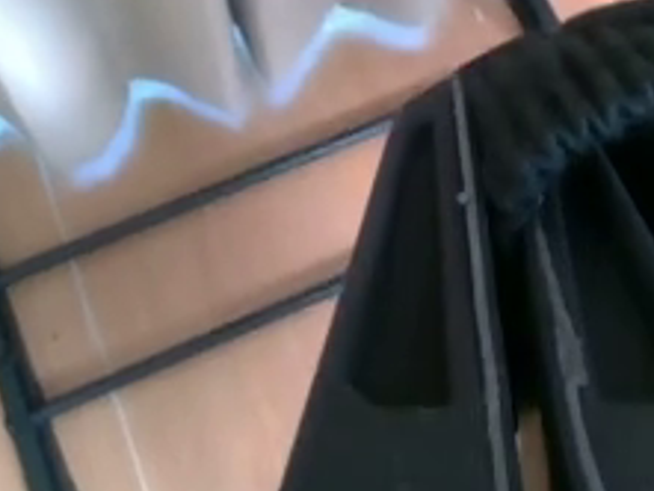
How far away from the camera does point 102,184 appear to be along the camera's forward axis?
125.3cm

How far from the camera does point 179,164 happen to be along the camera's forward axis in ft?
4.122

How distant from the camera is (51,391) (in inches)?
46.71

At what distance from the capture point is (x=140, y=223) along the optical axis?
1231 mm

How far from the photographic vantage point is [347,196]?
4.044 ft

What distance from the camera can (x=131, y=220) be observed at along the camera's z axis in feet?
4.042

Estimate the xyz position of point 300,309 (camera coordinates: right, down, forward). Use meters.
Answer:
(-0.030, 0.076, 1.202)

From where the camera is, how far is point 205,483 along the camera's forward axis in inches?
45.52

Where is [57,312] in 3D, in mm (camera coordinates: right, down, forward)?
(-322, 78, 1212)

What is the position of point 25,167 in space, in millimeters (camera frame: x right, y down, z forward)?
(-382, -102, 1266)

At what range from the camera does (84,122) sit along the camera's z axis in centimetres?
118.5

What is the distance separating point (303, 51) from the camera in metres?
1.243

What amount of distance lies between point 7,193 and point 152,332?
0.866 ft

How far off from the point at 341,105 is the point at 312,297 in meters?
0.261

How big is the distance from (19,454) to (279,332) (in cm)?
32.1
